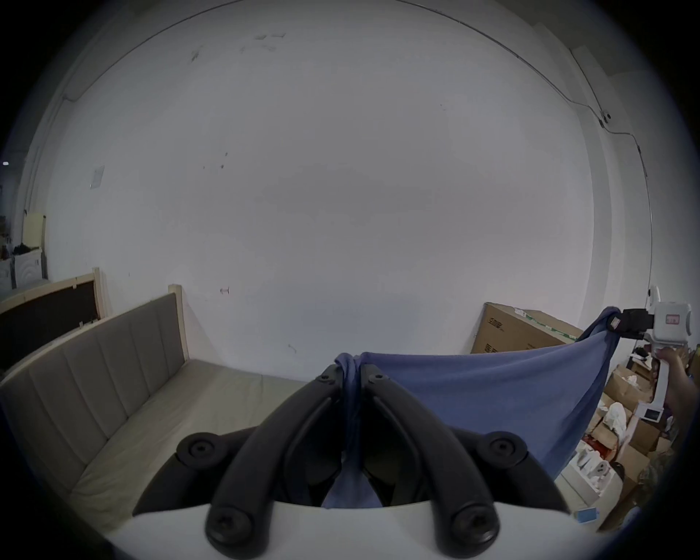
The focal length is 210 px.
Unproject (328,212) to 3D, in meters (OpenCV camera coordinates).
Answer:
(-0.087, -0.273, 0.790)

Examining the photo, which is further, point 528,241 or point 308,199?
point 528,241

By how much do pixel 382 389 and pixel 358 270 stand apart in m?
0.772

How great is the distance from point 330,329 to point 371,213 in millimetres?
518

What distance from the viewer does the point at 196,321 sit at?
2.701ft

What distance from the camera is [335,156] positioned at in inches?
29.46

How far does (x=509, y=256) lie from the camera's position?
892 mm

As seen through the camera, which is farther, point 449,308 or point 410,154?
point 449,308

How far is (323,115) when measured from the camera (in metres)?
0.704

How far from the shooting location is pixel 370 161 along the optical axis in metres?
0.762

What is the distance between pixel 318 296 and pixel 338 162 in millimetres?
563

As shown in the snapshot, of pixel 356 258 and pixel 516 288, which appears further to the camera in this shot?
pixel 516 288

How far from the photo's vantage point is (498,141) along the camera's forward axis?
0.766 metres

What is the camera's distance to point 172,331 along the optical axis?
0.712 metres

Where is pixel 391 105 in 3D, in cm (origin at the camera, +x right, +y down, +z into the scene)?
(18.7, -79.9, 71.1)

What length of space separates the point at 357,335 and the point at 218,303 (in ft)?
2.138

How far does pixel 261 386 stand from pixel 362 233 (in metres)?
0.797

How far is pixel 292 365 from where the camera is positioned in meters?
0.900

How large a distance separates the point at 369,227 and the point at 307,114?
0.581m

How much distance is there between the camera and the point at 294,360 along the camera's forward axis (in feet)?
2.939

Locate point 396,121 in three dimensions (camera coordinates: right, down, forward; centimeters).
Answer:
(20.5, -70.8, 73.1)
